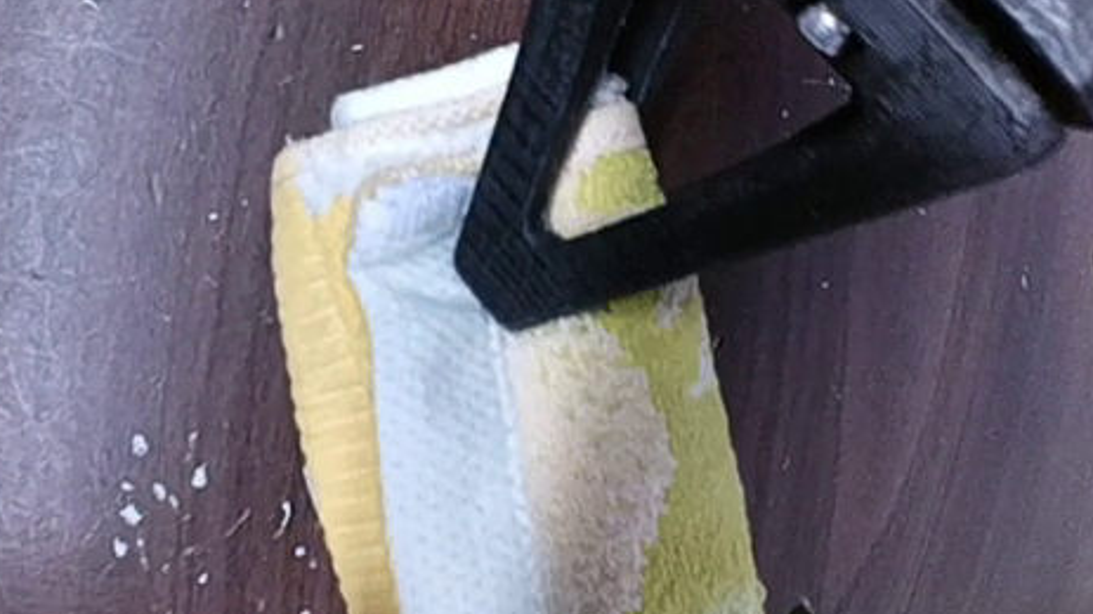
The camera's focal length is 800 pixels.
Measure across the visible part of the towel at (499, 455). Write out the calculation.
Actual size ≈ 6.2 cm
Edge pixels: (313, 495), (724, 407)
Apparent size = √((724 − 313)² + (495 − 407)²) = 420 px
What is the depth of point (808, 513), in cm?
17.9
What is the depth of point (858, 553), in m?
0.184
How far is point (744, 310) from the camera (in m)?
0.169
